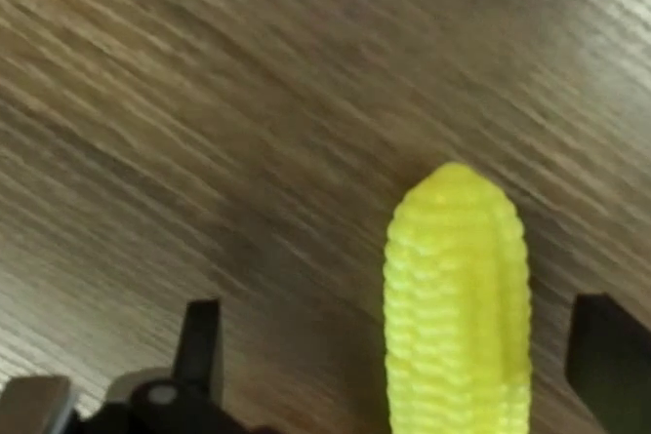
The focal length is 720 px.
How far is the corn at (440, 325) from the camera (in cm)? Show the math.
True size: about 3.0 cm
Endpoints: (384, 325), (530, 325)
Size in pixels = 530 - 384 = 146 px
Distance from the camera = focal length * true size / size in pixels = 720 * 3.0 / 146 = 14.8 cm
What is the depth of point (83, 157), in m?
0.16
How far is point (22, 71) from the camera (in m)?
0.16
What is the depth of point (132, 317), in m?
0.18
